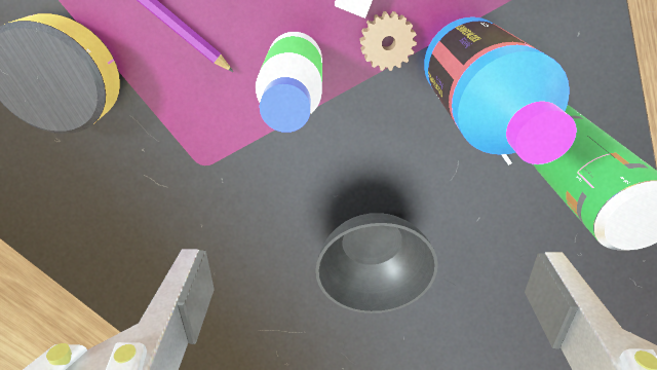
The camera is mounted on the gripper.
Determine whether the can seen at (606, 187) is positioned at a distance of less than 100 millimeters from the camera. No.
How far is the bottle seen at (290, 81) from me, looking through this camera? 241 millimeters.
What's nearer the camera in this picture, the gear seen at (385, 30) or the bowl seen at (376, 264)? The gear.
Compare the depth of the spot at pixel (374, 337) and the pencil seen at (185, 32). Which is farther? The spot at pixel (374, 337).
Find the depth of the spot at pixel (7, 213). 410 millimeters.
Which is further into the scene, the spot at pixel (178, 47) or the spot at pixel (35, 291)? The spot at pixel (35, 291).
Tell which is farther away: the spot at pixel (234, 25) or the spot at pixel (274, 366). The spot at pixel (274, 366).
